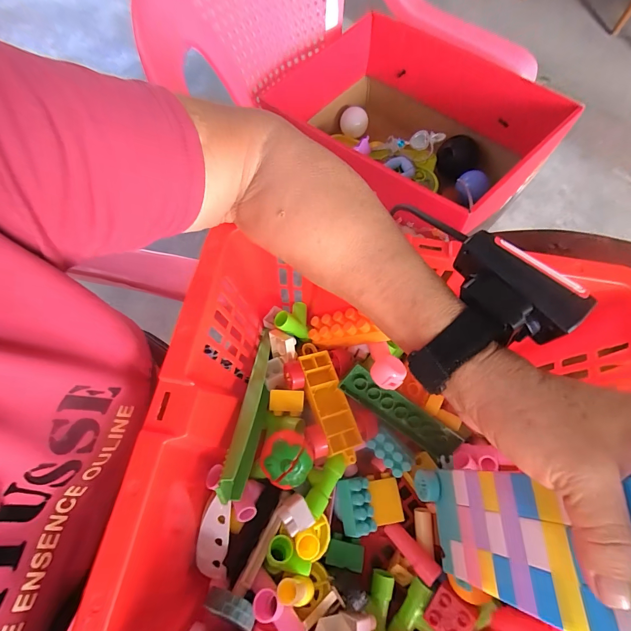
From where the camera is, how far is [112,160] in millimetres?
169

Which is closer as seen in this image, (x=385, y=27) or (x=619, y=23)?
(x=385, y=27)

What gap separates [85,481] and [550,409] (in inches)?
11.27

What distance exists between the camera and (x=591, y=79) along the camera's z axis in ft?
4.240

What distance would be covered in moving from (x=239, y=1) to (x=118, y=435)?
0.601 metres

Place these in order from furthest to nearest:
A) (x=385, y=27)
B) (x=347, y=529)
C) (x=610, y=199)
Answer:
(x=610, y=199), (x=385, y=27), (x=347, y=529)

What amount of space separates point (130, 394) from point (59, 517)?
8.8 centimetres

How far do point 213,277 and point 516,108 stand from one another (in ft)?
1.820

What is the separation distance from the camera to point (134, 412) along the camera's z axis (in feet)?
0.822

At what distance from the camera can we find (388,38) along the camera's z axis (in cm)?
57.9

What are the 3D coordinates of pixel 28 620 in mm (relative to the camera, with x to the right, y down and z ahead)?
(-172, 183, 201)

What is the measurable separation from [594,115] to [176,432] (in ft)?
5.688

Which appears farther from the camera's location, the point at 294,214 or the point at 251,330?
the point at 251,330

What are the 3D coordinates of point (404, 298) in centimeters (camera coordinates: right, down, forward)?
(5.2, -1.0, 19.4)

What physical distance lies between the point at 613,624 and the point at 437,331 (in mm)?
146

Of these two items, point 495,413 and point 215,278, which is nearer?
point 495,413

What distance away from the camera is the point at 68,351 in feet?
0.670

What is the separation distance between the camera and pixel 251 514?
0.880ft

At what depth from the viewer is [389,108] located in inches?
27.03

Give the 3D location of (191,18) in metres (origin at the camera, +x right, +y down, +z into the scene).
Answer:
(-0.167, -0.398, 0.449)

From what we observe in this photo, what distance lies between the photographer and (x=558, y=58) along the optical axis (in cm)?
132.9

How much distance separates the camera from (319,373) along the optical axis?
342mm

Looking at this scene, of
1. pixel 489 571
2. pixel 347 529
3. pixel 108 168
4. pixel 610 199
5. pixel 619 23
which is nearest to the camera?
pixel 108 168
